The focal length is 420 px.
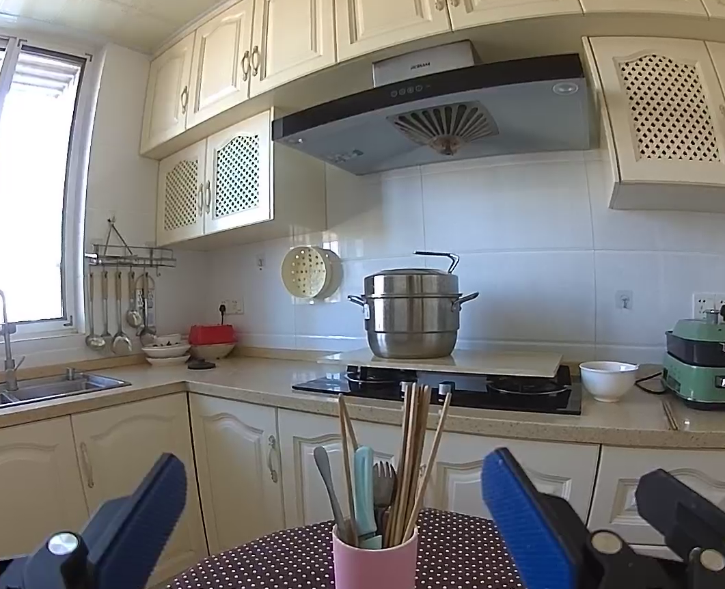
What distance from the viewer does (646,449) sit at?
63.0 cm

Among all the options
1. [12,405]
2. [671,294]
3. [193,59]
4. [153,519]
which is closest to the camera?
[153,519]

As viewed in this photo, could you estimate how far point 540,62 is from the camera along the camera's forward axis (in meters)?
0.798

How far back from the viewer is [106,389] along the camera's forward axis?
108.7 cm

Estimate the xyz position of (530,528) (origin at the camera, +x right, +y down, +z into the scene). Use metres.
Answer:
(0.041, 0.053, 0.082)

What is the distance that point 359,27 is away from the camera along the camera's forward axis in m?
1.114

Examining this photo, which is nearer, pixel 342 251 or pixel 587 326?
pixel 587 326

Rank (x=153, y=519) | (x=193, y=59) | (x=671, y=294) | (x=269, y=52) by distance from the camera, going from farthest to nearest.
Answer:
1. (x=193, y=59)
2. (x=269, y=52)
3. (x=671, y=294)
4. (x=153, y=519)

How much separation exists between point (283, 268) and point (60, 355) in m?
1.013

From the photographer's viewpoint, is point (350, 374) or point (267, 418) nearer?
point (267, 418)

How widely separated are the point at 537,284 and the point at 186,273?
1570 mm

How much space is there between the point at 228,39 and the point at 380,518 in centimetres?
173.6

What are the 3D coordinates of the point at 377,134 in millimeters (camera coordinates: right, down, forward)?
(53, -504, 1260)

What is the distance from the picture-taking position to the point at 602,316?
117.6 cm

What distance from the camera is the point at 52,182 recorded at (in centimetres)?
141.9

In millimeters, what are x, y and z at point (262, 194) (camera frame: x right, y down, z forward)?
(-357, -368, 1463)

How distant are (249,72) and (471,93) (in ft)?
2.835

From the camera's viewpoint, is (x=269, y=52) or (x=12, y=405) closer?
(x=12, y=405)

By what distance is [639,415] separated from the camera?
2.363ft

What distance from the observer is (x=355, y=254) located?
1.648 m

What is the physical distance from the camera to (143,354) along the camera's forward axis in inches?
65.63

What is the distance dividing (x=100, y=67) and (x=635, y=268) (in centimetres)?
232.2

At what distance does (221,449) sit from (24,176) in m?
1.408
